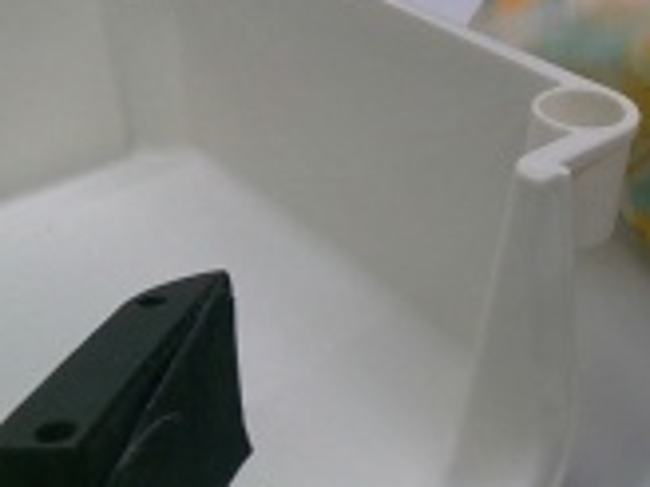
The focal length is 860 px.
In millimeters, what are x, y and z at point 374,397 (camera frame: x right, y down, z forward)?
(12, 37, 205)

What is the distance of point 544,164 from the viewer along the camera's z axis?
13.8 cm

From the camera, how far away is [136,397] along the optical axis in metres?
0.08

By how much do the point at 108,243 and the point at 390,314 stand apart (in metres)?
0.09

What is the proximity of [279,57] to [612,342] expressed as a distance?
118 millimetres

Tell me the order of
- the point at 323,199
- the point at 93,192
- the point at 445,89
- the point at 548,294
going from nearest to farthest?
the point at 548,294, the point at 445,89, the point at 323,199, the point at 93,192

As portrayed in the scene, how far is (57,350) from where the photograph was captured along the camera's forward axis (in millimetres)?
226

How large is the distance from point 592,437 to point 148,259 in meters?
0.13

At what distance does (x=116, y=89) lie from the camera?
11.38 inches

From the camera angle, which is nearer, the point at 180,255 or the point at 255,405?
the point at 255,405

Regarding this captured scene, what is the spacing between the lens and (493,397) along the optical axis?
161 mm

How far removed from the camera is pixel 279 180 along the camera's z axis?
257mm

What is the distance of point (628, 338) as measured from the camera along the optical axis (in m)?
0.22

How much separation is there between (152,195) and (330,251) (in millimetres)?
67

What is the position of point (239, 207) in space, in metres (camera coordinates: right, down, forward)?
(-0.025, -0.011, 0.270)

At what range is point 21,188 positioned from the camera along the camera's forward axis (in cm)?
28.2

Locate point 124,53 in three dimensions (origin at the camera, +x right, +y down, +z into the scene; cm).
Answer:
(-6.1, -6.0, 28.4)

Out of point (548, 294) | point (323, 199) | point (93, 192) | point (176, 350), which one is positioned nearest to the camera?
point (176, 350)

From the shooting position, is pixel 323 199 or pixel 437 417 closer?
pixel 437 417

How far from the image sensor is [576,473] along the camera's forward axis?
0.19 m

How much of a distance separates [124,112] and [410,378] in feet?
0.46

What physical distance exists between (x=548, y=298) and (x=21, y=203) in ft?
0.62

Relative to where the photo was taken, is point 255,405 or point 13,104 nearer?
point 255,405
